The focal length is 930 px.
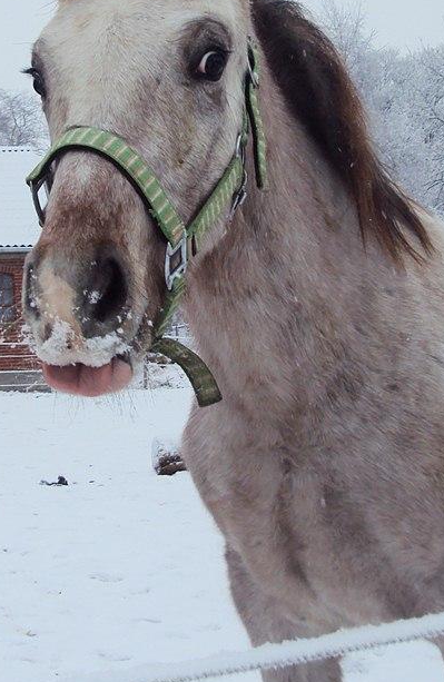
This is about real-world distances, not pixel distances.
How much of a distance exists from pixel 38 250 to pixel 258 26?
113cm

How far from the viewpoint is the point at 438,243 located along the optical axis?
2751 mm

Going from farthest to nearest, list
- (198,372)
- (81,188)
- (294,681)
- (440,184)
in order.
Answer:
(440,184) → (294,681) → (198,372) → (81,188)

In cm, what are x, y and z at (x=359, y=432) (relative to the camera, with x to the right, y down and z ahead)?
(33, 22, 225)

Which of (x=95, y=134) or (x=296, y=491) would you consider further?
(x=296, y=491)

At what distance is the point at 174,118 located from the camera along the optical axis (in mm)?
1895

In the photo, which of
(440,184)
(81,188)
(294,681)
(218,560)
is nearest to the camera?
(81,188)

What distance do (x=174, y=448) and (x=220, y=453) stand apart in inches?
332

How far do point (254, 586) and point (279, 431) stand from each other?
0.59 metres

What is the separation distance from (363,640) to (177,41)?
123 centimetres

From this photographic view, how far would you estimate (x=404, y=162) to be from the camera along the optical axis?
73.9ft

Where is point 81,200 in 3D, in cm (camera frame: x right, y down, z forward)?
(-26, -26, 171)

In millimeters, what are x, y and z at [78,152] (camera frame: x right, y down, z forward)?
(-271, -357, 1769)

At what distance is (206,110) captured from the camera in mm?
1960

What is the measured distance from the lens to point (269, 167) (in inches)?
90.4

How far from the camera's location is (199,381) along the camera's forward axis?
2.14 metres

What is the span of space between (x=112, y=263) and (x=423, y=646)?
442 cm

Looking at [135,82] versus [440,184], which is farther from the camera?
[440,184]

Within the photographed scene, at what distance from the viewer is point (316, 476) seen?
225 centimetres

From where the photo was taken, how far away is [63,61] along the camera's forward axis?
1.94m

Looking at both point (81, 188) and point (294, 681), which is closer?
point (81, 188)

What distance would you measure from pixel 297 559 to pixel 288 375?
46 cm

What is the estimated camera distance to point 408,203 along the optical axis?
8.56 ft
